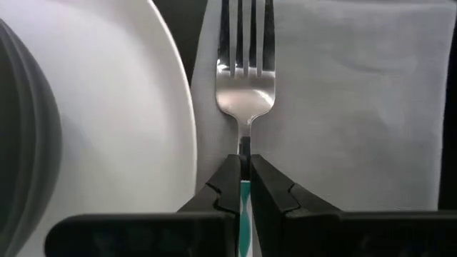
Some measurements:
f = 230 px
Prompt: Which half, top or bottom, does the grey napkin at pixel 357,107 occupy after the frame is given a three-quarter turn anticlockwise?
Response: bottom

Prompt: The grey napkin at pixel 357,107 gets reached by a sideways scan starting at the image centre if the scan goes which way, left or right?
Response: right

